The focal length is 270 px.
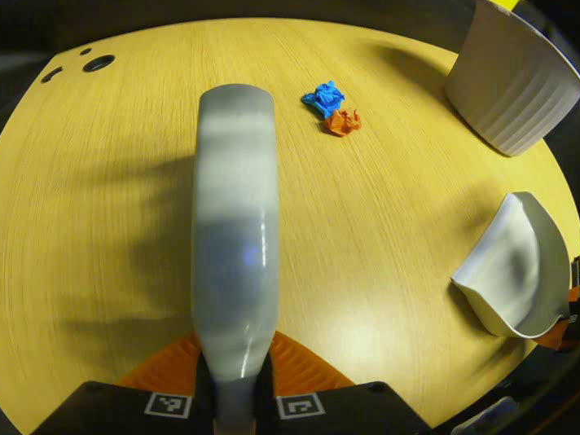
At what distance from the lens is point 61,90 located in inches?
8.33

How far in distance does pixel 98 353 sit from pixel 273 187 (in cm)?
18.9

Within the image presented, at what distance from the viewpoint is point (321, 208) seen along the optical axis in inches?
8.45

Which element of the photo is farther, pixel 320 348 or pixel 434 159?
pixel 434 159

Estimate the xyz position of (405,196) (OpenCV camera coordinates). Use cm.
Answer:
(11.5, -2.2, 23.9)

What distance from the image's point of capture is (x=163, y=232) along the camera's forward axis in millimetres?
180

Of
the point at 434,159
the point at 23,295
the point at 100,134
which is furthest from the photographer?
the point at 434,159

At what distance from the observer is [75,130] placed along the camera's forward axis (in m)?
0.194

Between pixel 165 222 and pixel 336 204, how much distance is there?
5.55 inches

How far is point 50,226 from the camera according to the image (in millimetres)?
155

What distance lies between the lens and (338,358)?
0.173 m

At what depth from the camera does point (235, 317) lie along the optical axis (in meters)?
0.090

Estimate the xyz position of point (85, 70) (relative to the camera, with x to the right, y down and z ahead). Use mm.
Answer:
(-283, -251, 233)

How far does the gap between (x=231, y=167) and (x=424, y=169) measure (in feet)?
0.790

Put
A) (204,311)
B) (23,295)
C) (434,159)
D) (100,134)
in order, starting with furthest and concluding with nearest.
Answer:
(434,159), (100,134), (23,295), (204,311)

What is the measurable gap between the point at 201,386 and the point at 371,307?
15.2cm

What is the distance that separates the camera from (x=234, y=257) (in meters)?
0.095

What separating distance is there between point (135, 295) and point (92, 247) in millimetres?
58

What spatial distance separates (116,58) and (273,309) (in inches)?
16.46

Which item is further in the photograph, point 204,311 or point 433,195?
point 433,195

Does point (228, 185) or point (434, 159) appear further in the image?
point (434, 159)

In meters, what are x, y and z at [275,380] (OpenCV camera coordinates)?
(-0.002, 0.073, 0.085)

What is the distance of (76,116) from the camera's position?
0.658 ft
